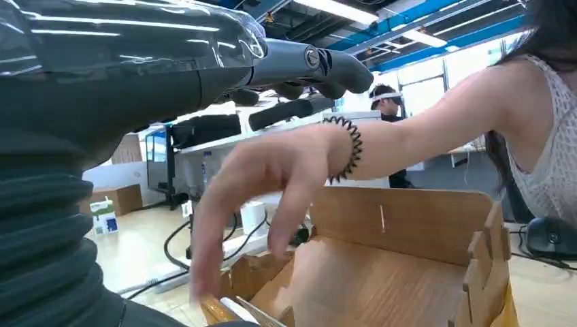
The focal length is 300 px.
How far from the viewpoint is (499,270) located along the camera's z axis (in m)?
0.19

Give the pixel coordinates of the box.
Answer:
(402, 218)
